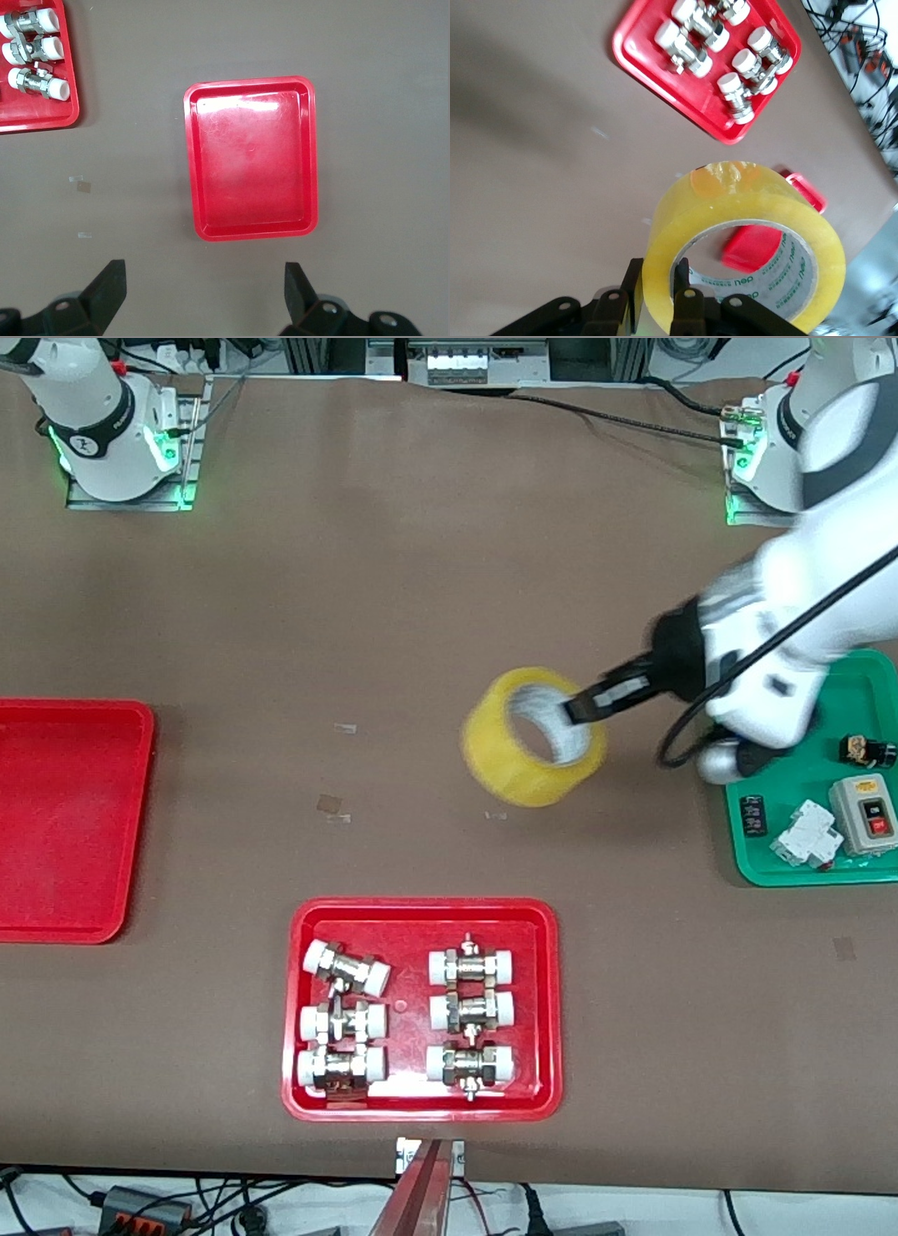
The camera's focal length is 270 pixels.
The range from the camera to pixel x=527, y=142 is 45.2 cm.
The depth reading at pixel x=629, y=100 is 49.3 cm.
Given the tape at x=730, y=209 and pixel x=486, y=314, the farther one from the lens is pixel x=486, y=314.
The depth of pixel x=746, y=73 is 52.6 cm.
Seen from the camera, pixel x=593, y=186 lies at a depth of 53.7 cm.
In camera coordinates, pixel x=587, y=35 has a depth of 42.1 cm.
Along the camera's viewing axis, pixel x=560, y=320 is 10.2 cm out.
